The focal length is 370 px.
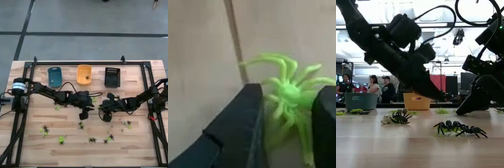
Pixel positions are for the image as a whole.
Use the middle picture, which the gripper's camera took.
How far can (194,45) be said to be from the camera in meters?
0.12

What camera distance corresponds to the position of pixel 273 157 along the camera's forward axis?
106 mm

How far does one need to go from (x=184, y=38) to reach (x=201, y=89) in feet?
0.06

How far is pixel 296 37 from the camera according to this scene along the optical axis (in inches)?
4.75

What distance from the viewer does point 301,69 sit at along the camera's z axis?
11.7 centimetres

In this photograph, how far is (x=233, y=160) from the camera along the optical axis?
66 millimetres

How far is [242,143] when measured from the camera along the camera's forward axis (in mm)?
73

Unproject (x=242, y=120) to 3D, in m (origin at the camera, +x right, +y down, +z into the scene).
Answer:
(-0.002, 0.008, 0.083)

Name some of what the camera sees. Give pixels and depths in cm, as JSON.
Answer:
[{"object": "small yellow-green spider", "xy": [286, 89], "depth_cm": 10.8}]

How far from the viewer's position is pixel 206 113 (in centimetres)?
11.0

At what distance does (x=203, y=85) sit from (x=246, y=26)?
0.02 meters

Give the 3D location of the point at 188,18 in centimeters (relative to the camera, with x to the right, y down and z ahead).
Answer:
(-2.1, -2.2, 12.1)

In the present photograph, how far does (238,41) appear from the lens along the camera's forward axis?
11.9 centimetres

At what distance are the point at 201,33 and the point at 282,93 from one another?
0.03 metres
